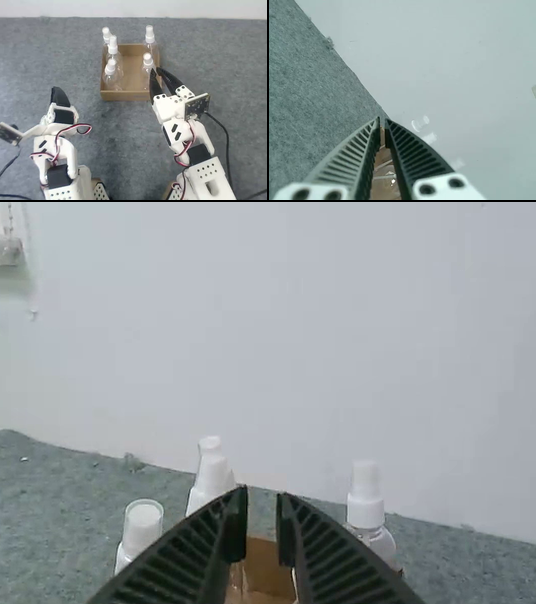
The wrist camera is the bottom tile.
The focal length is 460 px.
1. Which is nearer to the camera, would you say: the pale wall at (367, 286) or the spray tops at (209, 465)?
the spray tops
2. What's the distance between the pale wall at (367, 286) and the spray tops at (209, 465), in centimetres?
about 24.4 centimetres
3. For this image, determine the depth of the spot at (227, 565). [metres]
about 0.111 metres
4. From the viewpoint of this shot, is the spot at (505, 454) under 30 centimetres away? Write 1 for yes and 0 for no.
0
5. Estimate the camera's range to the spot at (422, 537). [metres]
about 0.445 metres
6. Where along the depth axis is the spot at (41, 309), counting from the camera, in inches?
about 23.9 inches
